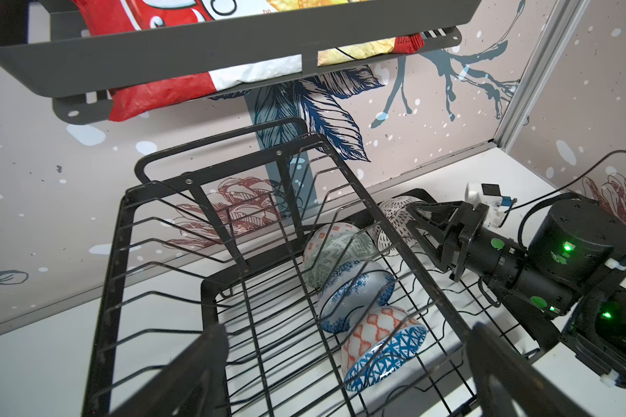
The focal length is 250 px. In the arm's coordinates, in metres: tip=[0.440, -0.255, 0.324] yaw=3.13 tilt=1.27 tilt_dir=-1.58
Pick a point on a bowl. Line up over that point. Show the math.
Bowl: pixel (357, 284)
Where the gripper would land: (344, 394)
Gap right in the image ≈ 0.019 m
Gap up in the image ≈ 0.122 m
Image right, in the arm's axes = (cos(yaw), sin(yaw)) = (cos(3.13), sin(3.13)) = (-1.000, 0.012)
Image up, in the arm's axes = (-sin(yaw), cos(yaw)) = (-0.012, -1.000)
Move = gap right · image right + gap up · image up = 0.019 · (-1.000, 0.012) + 0.122 · (-0.012, -1.000) = (-0.020, -0.122) m
New position = tip + move = (0.440, -0.255) + (-0.020, -0.122) = (0.420, -0.377) m
Distance to move = √((-0.020)² + (-0.122)²) = 0.124 m
Lined up before the move (within 0.02 m)? 0.124 ≥ 0.02, so no
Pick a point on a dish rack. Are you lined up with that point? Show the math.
Dish rack: pixel (233, 283)
Where the gripper would land: (344, 394)
Gap right in the image ≈ -0.180 m
Gap up in the image ≈ 0.165 m
Image right, in the arm's axes = (cos(yaw), sin(yaw)) = (cos(3.13), sin(3.13)) = (-1.000, 0.012)
Image up, in the arm's axes = (-sin(yaw), cos(yaw)) = (-0.012, -1.000)
Move = gap right · image right + gap up · image up = -0.180 · (-1.000, 0.012) + 0.165 · (-0.012, -1.000) = (0.178, -0.167) m
New position = tip + move = (0.440, -0.255) + (0.178, -0.167) = (0.618, -0.422) m
Distance to move = √(0.178² + (-0.167)²) = 0.244 m
Lined up (within 0.02 m)? 0.244 ≥ 0.02, so no
